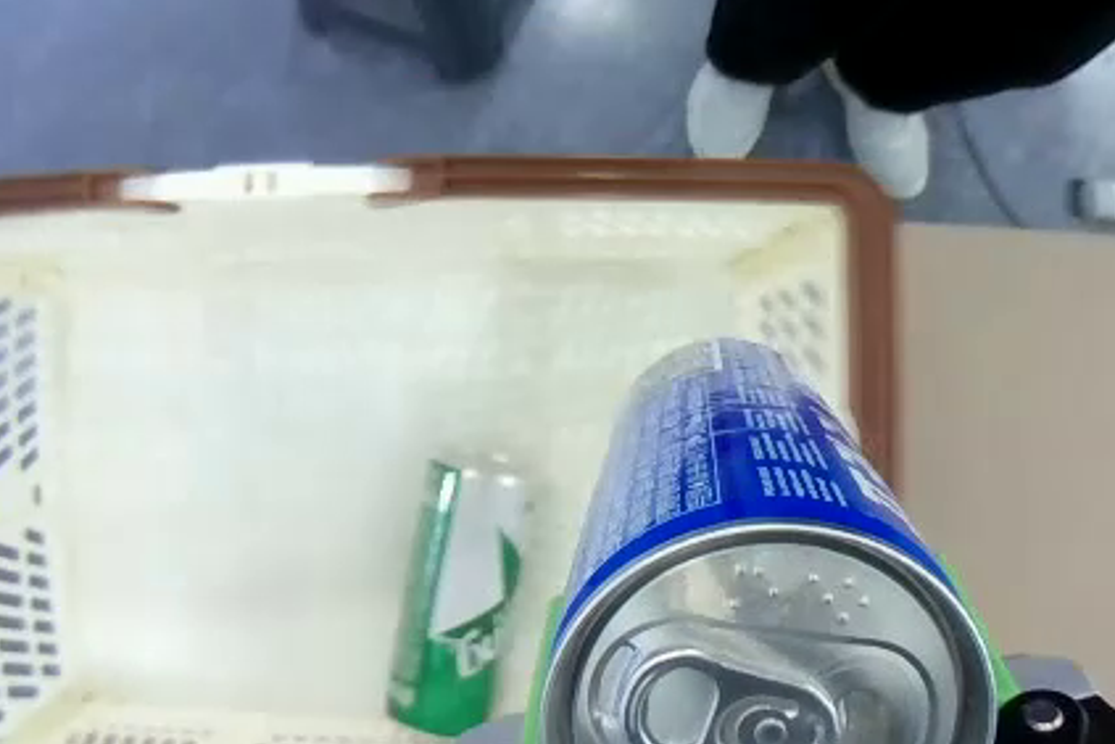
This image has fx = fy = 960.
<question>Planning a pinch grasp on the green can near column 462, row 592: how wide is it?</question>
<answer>about 4.8 centimeters</answer>
